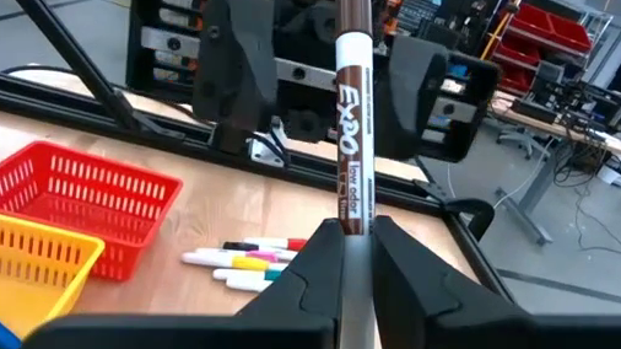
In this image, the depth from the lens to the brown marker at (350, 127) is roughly 10.8cm.
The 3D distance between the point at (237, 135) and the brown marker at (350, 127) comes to 48.6cm.
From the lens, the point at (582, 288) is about 233.7cm away.
